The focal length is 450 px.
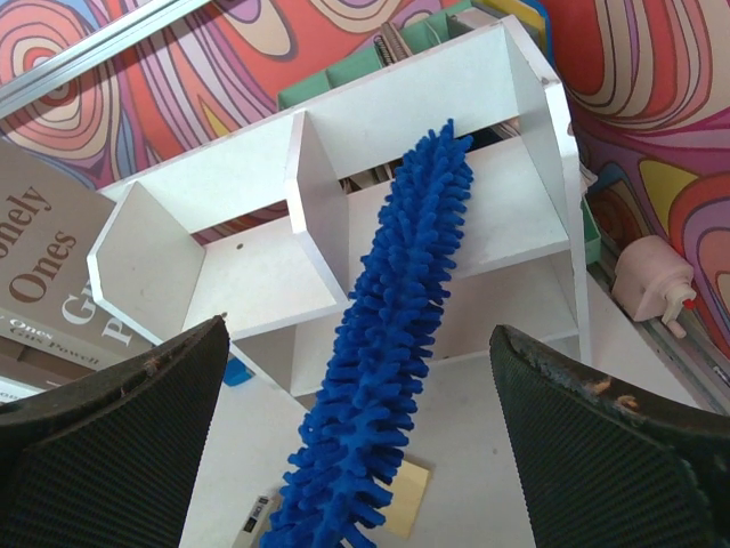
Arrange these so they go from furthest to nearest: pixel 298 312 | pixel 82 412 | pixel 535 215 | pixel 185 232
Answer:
pixel 185 232
pixel 298 312
pixel 535 215
pixel 82 412

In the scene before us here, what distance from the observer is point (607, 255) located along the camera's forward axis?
63.3 centimetres

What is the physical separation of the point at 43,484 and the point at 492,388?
53.8 cm

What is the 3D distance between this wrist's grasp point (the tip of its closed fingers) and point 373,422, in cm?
14.8

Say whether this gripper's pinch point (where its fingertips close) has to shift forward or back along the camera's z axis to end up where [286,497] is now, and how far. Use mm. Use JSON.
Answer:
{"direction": "forward", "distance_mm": 122}

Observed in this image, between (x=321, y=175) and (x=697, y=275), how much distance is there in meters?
0.424

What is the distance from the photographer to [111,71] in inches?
25.14

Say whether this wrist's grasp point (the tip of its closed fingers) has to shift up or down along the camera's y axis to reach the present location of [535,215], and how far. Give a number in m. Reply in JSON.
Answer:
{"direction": "up", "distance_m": 0.069}

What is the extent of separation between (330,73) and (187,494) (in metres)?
0.670

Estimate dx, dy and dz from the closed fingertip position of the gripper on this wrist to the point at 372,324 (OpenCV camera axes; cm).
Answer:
(0.8, 1.5, 17.1)

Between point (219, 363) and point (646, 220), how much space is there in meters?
0.565

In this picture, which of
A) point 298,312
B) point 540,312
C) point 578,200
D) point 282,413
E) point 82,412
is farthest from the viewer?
point 282,413

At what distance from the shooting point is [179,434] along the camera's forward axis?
0.363ft

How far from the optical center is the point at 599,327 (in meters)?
0.547

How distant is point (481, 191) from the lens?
0.407 metres

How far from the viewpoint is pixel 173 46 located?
63.2 centimetres

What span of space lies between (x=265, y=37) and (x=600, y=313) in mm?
590

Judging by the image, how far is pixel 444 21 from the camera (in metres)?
0.645

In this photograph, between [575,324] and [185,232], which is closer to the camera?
[575,324]

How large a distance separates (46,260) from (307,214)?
0.242 metres

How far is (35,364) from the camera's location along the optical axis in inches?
15.53

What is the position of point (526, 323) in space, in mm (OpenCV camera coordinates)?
(163, 45, 452)

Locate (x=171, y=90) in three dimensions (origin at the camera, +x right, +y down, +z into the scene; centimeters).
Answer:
(-28.8, -28.2, 67.3)

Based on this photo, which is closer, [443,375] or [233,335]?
[233,335]

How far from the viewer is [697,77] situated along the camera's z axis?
36.4 cm

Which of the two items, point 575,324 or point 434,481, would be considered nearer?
point 575,324

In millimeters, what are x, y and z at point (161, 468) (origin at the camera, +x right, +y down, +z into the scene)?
(-46, 43, 101)
